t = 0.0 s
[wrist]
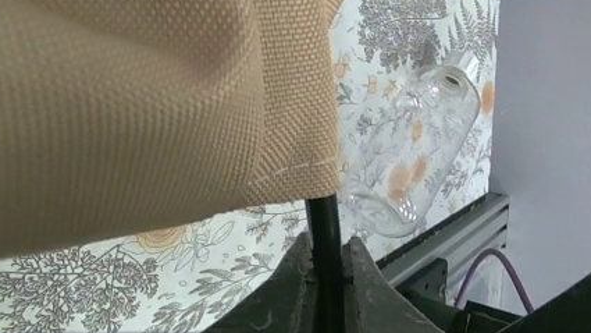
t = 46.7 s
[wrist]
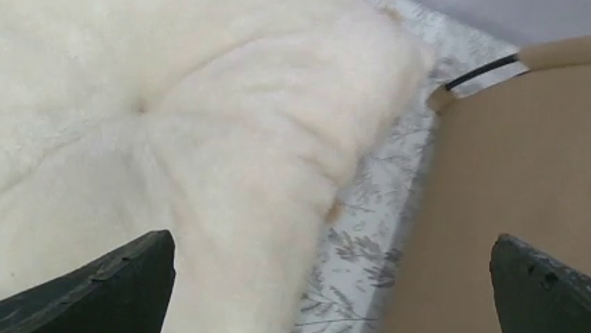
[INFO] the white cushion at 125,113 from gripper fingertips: 10.8 inches
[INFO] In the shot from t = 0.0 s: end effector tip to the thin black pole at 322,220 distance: 1.4 inches
